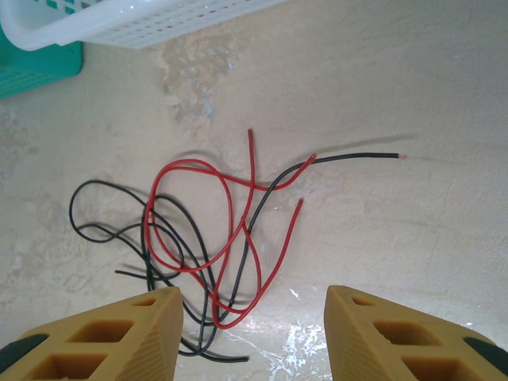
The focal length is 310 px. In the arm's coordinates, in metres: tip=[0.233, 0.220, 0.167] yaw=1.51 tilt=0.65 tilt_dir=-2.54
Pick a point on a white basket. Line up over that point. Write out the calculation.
White basket: pixel (37, 16)
Spot straight below the gripper: (343, 240)
Offset right in the image ≈ -0.216 m
Offset up in the image ≈ 0.174 m
Image right, in the arm's axes = (cos(yaw), sin(yaw)) = (cos(1.51), sin(1.51)) = (0.061, 0.998)
Image up, in the arm's axes = (-sin(yaw), cos(yaw)) = (-0.998, 0.061)
Move = offset right × image right + offset up × image up = -0.216 × (0.061, 0.998) + 0.174 × (-0.998, 0.061) = (-0.187, -0.205) m
New position = tip + move = (0.233, 0.220) + (-0.187, -0.205) = (0.046, 0.015) m
Length of the move = √((-0.187)² + (-0.205)²) = 0.277 m
Lined up before moving (within 0.02 m)? 0.277 ≥ 0.02, so no
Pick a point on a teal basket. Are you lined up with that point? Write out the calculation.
Teal basket: pixel (25, 71)
Spot straight below the gripper: (343, 240)
Offset right in the image ≈ -0.281 m
Offset up in the image ≈ 0.152 m
Image right, in the arm's axes = (cos(yaw), sin(yaw)) = (cos(1.51), sin(1.51)) = (0.061, 0.998)
Image up, in the arm's axes = (-sin(yaw), cos(yaw)) = (-0.998, 0.061)
Move = offset right × image right + offset up × image up = -0.281 × (0.061, 0.998) + 0.152 × (-0.998, 0.061) = (-0.169, -0.271) m
New position = tip + move = (0.233, 0.220) + (-0.169, -0.271) = (0.064, -0.051) m
Length of the move = √((-0.169)² + (-0.271)²) = 0.319 m
Lined up (within 0.02 m)? 0.319 ≥ 0.02, so no
